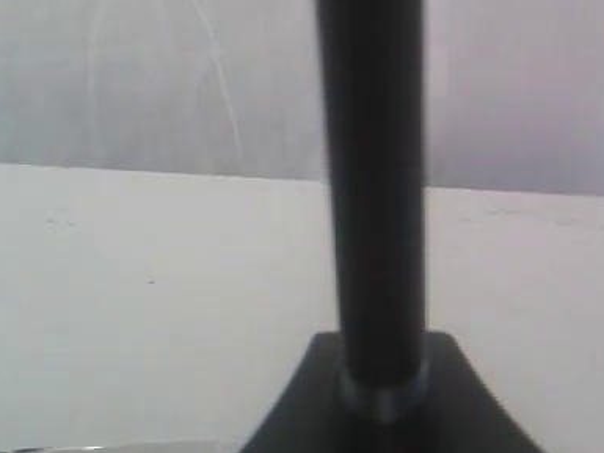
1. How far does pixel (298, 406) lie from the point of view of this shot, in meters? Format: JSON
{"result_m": 0.10}
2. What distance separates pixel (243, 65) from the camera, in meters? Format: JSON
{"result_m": 0.68}
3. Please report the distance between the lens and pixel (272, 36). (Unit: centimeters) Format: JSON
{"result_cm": 66}
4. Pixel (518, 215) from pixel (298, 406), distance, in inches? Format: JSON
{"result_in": 19}
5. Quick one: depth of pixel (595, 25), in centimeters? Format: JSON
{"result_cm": 55}
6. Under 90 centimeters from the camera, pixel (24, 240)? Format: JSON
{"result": true}
